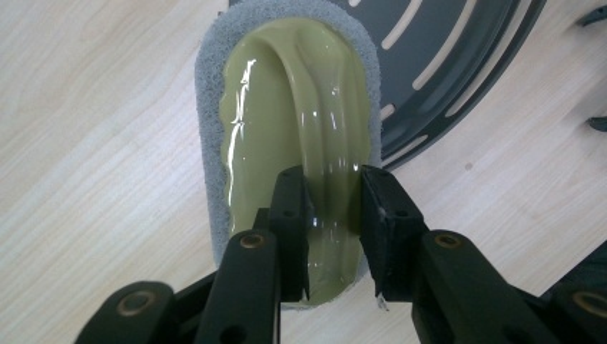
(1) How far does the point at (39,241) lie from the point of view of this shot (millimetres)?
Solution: 240
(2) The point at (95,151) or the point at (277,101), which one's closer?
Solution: point at (277,101)
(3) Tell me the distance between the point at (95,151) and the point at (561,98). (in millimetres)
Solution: 382
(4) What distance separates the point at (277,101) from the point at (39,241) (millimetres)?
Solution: 252
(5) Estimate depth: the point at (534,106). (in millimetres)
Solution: 262
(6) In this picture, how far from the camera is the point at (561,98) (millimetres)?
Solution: 263
